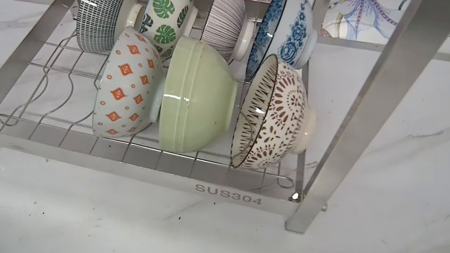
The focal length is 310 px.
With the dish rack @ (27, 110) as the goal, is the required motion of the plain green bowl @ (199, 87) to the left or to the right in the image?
left

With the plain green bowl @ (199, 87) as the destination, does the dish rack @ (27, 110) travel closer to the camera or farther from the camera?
closer

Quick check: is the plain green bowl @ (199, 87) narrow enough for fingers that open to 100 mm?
yes

